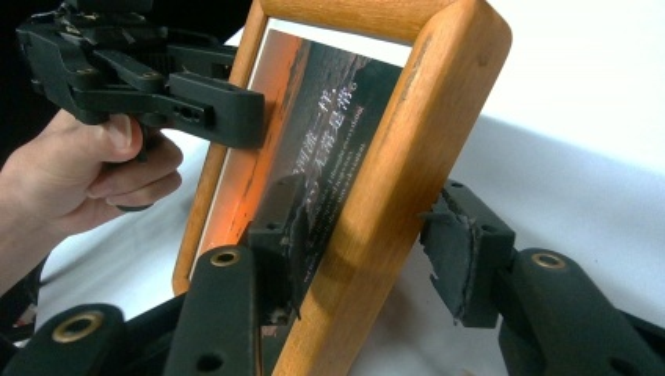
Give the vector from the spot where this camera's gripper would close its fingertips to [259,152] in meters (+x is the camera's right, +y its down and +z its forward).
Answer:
(-0.039, -0.021, 0.032)

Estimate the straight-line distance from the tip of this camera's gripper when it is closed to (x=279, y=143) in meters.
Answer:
0.039

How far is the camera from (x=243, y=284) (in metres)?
0.060

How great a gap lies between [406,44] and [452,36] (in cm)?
1.5

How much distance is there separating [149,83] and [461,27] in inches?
4.91

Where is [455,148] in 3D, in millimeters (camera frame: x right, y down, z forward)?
(29, -9, 80)

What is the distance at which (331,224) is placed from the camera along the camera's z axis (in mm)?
93

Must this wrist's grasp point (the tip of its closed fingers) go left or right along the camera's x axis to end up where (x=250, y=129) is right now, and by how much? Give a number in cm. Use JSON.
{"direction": "left", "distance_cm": 3.9}

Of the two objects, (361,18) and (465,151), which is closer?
(361,18)

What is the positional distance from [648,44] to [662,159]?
0.070m

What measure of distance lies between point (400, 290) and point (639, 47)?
165 millimetres

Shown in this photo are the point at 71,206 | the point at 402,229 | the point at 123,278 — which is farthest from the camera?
the point at 123,278

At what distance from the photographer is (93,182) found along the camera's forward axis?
0.649ft

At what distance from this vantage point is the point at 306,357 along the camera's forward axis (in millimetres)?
91

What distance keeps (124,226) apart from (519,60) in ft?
1.105

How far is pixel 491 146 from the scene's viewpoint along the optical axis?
0.171 meters

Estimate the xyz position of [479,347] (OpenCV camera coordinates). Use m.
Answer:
(0.054, 0.058, 0.124)

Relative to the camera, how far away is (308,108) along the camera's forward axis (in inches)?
4.35

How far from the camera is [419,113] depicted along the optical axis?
0.071 metres

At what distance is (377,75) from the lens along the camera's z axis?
8.7cm

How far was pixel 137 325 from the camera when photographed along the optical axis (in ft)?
0.201

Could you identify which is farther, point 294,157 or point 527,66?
point 527,66

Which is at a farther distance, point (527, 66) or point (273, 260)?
point (527, 66)

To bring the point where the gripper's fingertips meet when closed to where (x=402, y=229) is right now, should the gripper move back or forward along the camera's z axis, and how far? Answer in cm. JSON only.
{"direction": "back", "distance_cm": 3.0}

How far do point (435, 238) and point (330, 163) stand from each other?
0.113 ft

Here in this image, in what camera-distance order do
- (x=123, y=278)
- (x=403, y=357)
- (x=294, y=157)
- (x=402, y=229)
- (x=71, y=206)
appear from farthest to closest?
(x=123, y=278), (x=71, y=206), (x=403, y=357), (x=294, y=157), (x=402, y=229)

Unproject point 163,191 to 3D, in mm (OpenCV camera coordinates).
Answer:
(-110, 3, 222)
